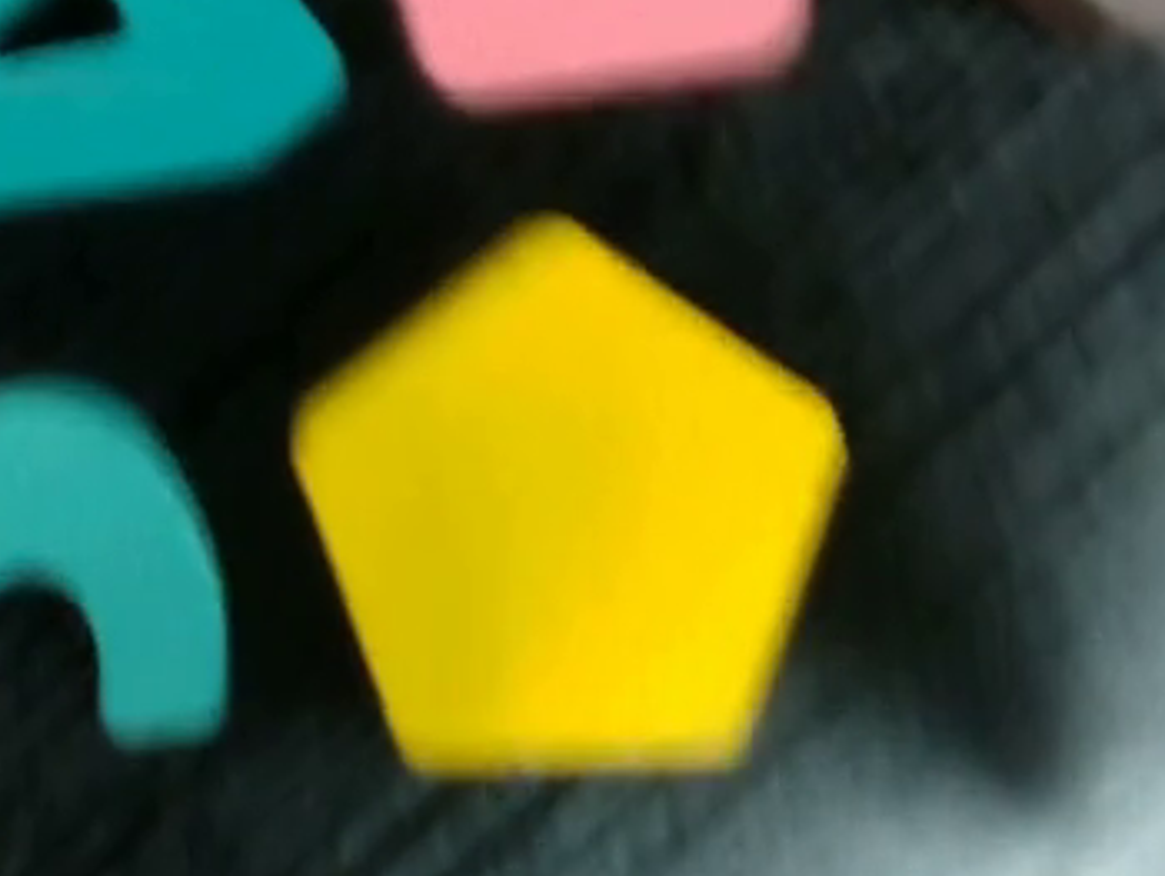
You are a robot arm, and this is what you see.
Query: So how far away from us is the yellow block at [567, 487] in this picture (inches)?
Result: It's about 5.1 in away.
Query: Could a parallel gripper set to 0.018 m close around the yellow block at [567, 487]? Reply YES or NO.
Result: NO
